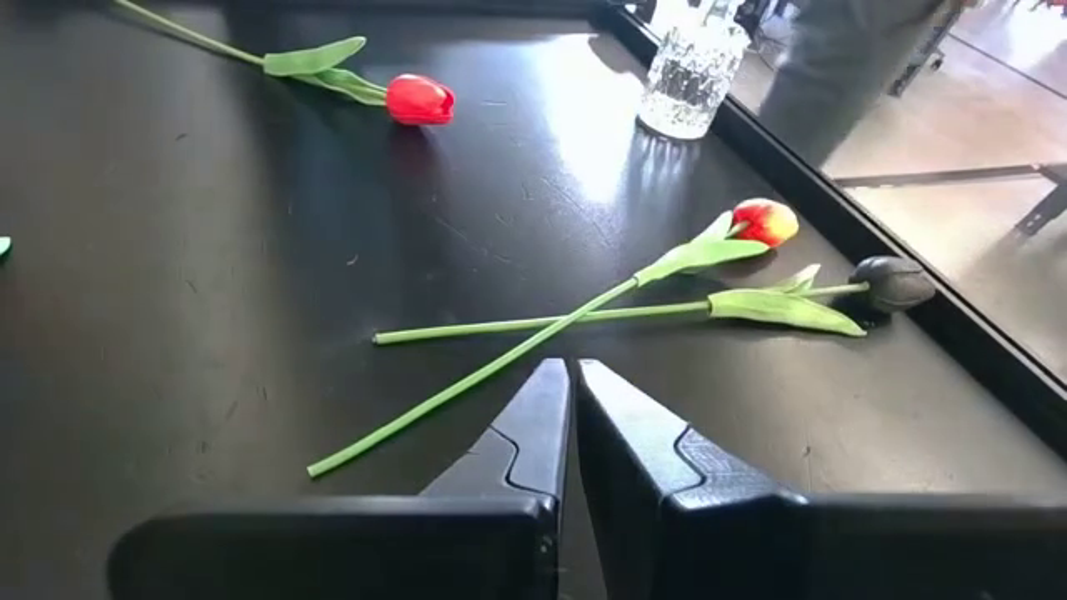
If the robot grabbed the thin green stem at (x=212, y=44) when it meant to grab the thin light-green stem at (x=505, y=359), did it err to the left or right?
=> left
If the thin green stem at (x=212, y=44) is pushed straight away from the dark tulip at (x=902, y=285), which way does the thin green stem at (x=212, y=44) slide in the image, left or right?
=> left
Moving straight at a fixed speed, which of the thin green stem at (x=212, y=44) or the thin light-green stem at (x=505, y=359) would take the camera more seconds to touch?
=> the thin green stem
To shrink the gap between the dark tulip at (x=902, y=285) and the red tulip at (x=420, y=100), which way in the picture should the dark tulip at (x=902, y=285) be slid, left or right?
=> left
